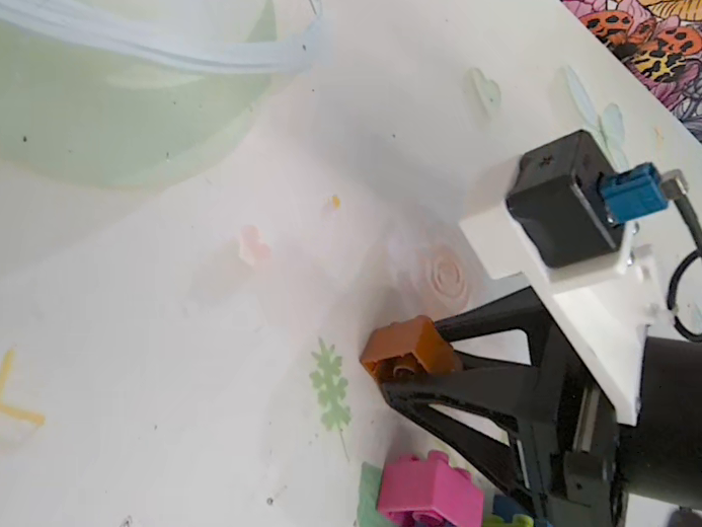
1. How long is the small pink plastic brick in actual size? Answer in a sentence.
The overall length of the small pink plastic brick works out to 4.3 centimeters.
